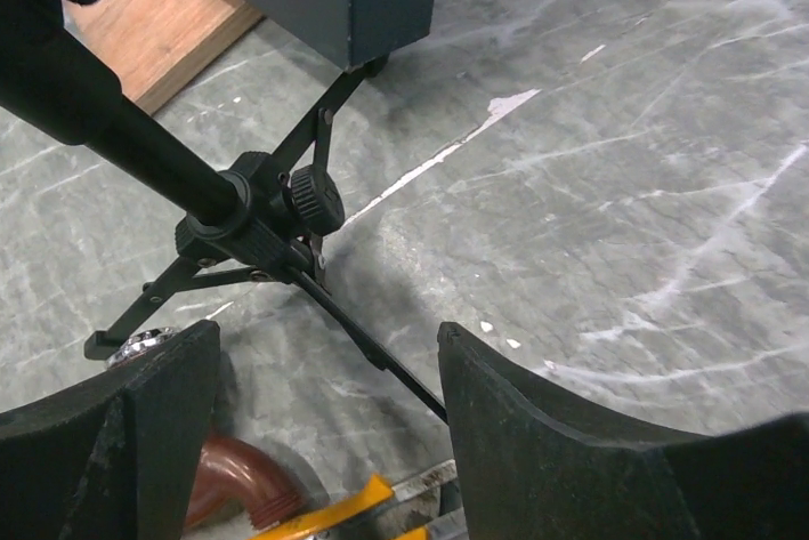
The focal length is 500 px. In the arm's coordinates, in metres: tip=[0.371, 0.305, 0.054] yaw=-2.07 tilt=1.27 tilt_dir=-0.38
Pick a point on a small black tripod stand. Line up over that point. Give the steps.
Small black tripod stand: pixel (251, 222)
Where the gripper would land: (371, 360)
Offset right in the image ≈ -0.014 m
Offset up in the image ≈ 0.029 m
Image right, in the arm's axes = (cos(yaw), sin(yaw)) = (cos(-2.07), sin(-2.07)) = (-0.479, -0.878)
Image up, in the arm's axes = (-sin(yaw), cos(yaw)) = (0.878, -0.479)
Move = offset right · image right + offset up · image up = -0.014 · (-0.479, -0.878) + 0.029 · (0.878, -0.479) = (0.032, -0.002) m
New position = tip + move = (0.371, 0.305) + (0.032, -0.002) = (0.403, 0.303) m
Distance to move = √(0.032² + (-0.002)²) = 0.032 m
Already lined up (within 0.02 m)? 0.032 ≥ 0.02, so no
